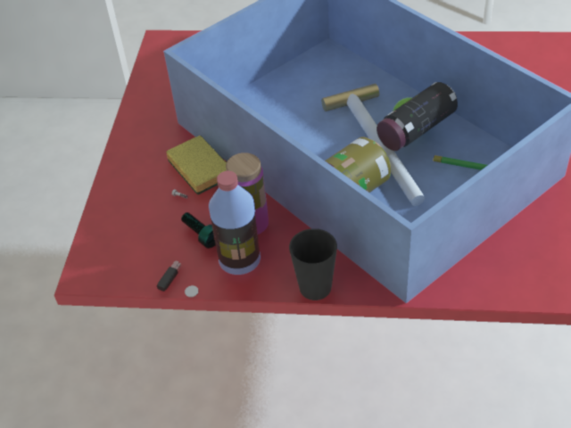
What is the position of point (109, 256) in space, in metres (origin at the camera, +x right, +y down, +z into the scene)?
(-0.294, 0.071, 1.424)

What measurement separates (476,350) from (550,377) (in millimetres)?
183

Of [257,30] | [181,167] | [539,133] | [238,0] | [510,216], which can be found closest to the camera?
[539,133]

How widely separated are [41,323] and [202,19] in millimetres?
1419

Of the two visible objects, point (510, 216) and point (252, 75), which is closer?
point (510, 216)

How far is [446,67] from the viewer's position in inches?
61.48

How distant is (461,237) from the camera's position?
52.30 inches

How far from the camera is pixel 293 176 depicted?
1389mm

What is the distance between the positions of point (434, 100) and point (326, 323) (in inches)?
35.08

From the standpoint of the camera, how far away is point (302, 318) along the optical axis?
2.230 metres

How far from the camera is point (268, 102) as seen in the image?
5.472 feet

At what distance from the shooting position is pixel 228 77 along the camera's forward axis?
1.658 metres

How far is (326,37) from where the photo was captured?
1796mm

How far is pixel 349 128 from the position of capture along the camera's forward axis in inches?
62.99

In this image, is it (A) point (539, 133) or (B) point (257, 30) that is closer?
(A) point (539, 133)

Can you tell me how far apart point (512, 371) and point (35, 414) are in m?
1.172

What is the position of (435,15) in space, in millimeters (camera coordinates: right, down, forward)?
(550, -727, 3120)
